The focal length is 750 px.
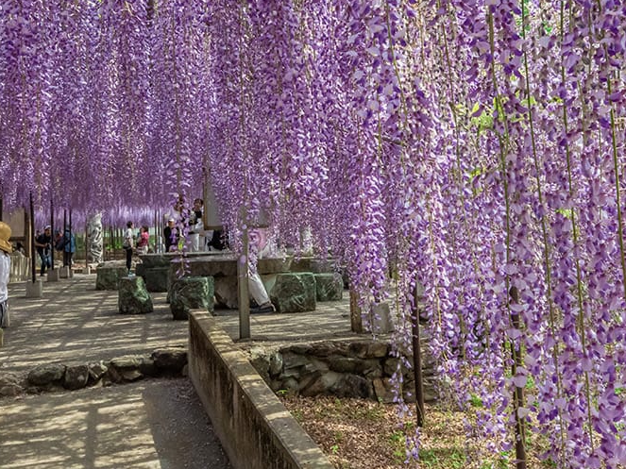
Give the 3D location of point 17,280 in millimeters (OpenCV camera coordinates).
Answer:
(-6532, 964, 16628)

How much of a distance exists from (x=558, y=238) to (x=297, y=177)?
3004mm

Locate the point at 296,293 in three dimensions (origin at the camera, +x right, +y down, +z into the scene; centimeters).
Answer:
(-26, 82, 1098)

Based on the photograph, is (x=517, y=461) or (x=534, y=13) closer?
(x=534, y=13)

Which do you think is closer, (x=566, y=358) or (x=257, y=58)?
(x=566, y=358)

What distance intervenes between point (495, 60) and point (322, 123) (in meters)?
2.63

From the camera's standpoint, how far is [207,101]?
6.74 metres

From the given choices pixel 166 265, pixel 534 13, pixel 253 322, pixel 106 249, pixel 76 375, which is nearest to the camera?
pixel 534 13

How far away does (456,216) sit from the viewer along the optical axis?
15.1 ft

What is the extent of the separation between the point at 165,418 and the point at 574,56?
5517 mm

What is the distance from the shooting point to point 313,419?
671cm

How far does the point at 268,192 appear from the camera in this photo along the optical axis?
628 cm

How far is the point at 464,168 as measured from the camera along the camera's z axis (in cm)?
450

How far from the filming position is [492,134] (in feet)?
10.7

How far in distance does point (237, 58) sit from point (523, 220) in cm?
264

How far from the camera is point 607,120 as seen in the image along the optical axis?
2172mm

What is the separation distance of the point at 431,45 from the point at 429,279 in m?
1.74

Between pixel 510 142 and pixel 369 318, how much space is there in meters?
5.31

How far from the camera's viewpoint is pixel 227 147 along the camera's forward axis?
259 inches

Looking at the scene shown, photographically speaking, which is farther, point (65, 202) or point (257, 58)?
point (65, 202)

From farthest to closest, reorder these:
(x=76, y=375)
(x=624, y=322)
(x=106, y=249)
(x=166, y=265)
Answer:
(x=106, y=249) > (x=166, y=265) > (x=76, y=375) > (x=624, y=322)

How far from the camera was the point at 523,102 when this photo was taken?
2565 mm

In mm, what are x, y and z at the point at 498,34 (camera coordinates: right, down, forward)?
(588, -643, 2354)
